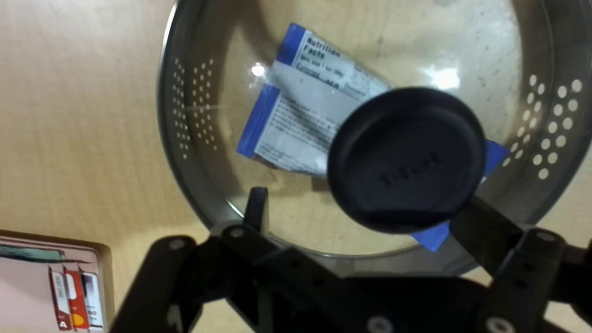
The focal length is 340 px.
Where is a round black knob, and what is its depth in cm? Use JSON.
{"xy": [407, 157], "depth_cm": 12.1}
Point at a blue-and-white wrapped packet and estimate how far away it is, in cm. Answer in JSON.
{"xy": [305, 107], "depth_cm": 17.2}
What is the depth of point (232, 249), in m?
0.106
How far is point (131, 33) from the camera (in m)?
0.174
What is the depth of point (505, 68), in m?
0.180
